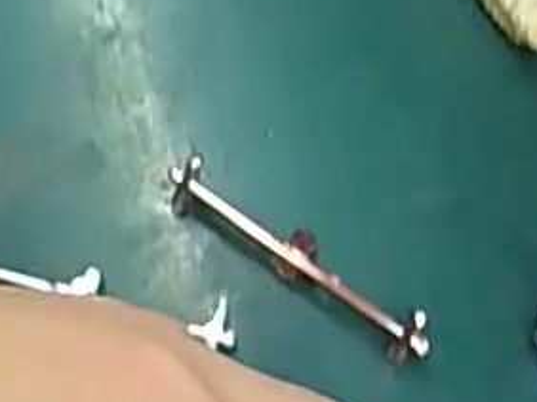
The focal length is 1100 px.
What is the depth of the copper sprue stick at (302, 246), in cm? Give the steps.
Edge pixels: (169, 172), (429, 353)
Physical span: about 7.6 cm
Span in the image = sqrt((429 - 169)^2 + (353 - 172)^2) = 317 px
Distance = focal length * physical span / span in the image = 1100 * 7.6 / 317 = 26.4 cm
